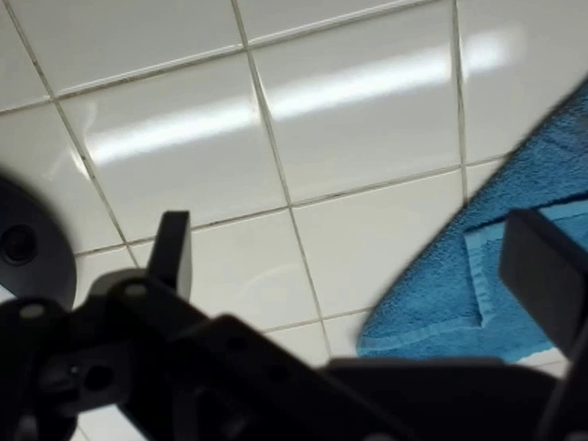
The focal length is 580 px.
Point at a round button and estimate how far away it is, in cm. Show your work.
Pixel: (18, 244)
Edge pixels: (17, 224), (17, 265)
Apparent size = 265 - 224 = 41 px
Physical size ≈ 2.4 cm
Distance = focal length * physical size / apparent size = 580 * 2.4 / 41 = 34.0 cm
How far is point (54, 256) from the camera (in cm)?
35.6
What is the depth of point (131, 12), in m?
0.30
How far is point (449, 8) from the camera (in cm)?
30.3
